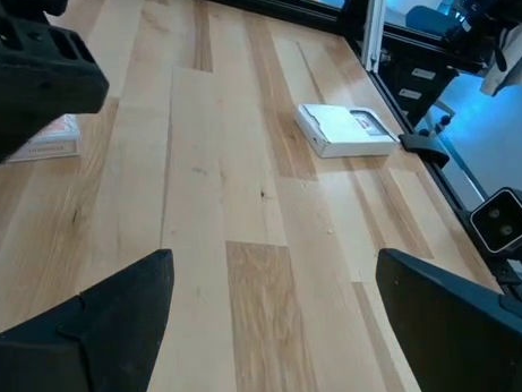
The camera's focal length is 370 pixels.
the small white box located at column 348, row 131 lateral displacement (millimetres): right: 87
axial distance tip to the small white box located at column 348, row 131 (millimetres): 264
